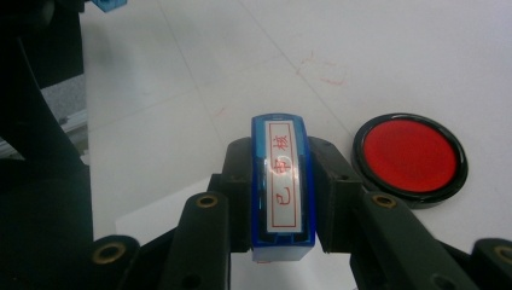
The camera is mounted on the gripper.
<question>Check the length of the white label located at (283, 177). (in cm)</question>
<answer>3.9 centimeters</answer>
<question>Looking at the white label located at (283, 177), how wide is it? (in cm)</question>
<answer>1.0 centimeters</answer>
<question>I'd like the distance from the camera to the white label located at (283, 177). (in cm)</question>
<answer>8.6 centimeters</answer>
